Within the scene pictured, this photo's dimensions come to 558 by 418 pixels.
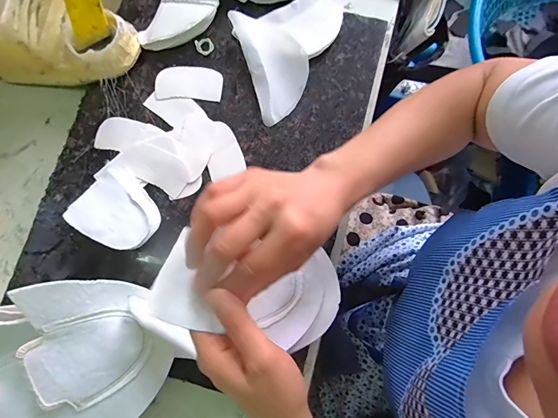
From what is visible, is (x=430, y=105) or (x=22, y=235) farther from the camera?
(x=22, y=235)

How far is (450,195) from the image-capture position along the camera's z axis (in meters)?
0.86

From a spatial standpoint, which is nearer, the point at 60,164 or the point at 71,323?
the point at 71,323

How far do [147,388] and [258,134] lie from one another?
1.017 ft

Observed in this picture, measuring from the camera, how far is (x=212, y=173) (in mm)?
429

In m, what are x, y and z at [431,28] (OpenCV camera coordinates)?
(0.206, -0.244, 0.472)

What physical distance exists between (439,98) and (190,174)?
0.28m

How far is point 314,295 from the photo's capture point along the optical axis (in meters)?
0.39

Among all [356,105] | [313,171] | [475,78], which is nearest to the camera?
[313,171]

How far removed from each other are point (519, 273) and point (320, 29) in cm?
37.0

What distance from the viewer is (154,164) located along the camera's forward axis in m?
0.43

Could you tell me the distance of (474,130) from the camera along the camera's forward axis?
34.9cm

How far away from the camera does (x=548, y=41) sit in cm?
75.8

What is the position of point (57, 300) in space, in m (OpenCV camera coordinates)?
(-0.222, 0.092, 0.350)

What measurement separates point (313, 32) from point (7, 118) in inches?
16.82

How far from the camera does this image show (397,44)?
52.4cm

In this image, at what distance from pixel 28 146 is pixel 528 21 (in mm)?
1017

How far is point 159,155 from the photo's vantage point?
0.43 meters

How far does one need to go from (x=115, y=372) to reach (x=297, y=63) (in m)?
0.41

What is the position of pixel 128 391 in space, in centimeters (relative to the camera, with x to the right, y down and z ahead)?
(-15.2, 18.5, 35.3)

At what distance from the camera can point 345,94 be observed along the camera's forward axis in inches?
17.65

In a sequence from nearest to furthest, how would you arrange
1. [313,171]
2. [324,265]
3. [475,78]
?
[313,171] < [475,78] < [324,265]

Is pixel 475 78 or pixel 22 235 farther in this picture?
pixel 22 235
